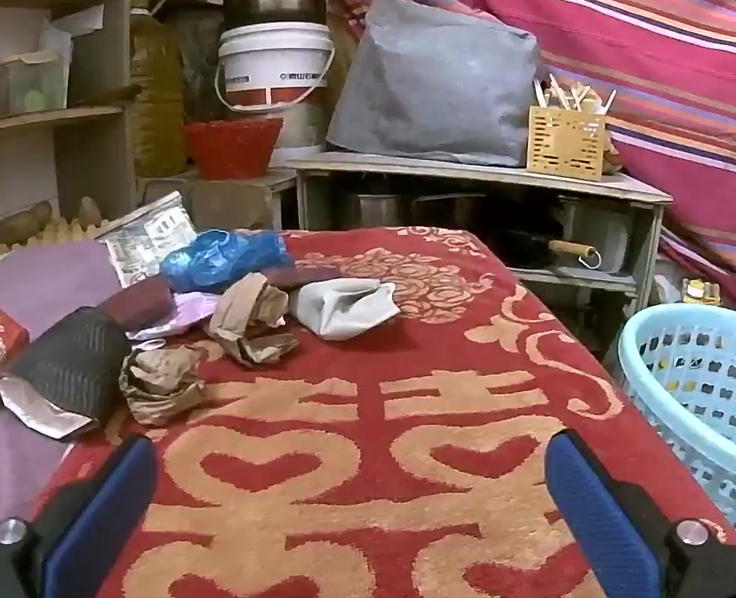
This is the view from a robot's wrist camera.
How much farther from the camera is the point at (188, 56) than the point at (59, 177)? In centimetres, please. 15.2
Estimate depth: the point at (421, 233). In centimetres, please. 55.4
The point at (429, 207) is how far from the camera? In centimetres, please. 111.1
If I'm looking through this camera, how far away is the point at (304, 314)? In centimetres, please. 30.5
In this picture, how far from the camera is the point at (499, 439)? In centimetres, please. 19.9
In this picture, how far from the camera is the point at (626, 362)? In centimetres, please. 23.0
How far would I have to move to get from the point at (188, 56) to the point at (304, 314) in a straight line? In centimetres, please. 113.1
